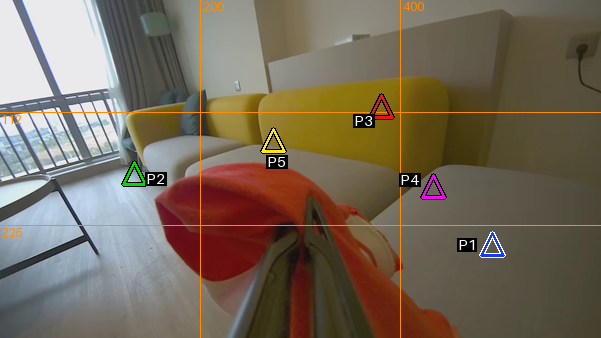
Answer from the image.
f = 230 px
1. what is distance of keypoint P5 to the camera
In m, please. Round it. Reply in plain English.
Estimated at 1.5m.
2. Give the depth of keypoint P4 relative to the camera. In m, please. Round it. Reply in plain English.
0.7m from the camera.
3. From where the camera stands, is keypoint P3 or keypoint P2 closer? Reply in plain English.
Keypoint P3 is in front.
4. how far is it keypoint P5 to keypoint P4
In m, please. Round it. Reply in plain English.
About 1.0m, straight-line.
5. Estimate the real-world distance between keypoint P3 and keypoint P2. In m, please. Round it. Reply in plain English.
I get 2.7m.
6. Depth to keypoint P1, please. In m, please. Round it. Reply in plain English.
Close to 0.4m.
